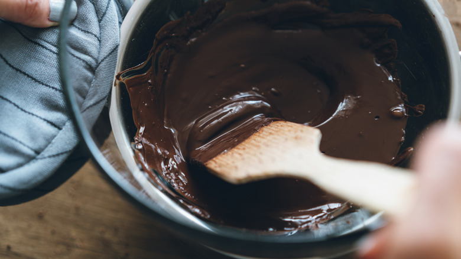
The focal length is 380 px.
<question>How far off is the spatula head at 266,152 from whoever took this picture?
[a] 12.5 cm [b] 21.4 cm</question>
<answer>b</answer>
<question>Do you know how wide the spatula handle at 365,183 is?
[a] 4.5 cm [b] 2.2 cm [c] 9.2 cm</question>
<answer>b</answer>
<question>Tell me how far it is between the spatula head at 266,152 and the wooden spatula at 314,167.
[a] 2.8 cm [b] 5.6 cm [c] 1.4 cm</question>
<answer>a</answer>
